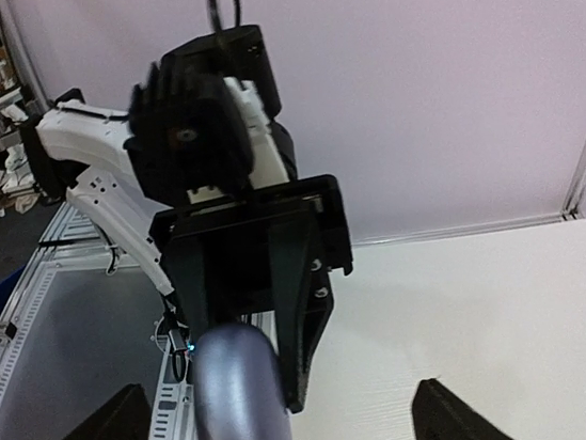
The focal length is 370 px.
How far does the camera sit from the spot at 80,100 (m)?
I'd estimate 0.374 meters.

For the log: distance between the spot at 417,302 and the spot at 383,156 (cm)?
Straight line: 25.1 centimeters.

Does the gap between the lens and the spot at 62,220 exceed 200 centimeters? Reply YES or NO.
NO

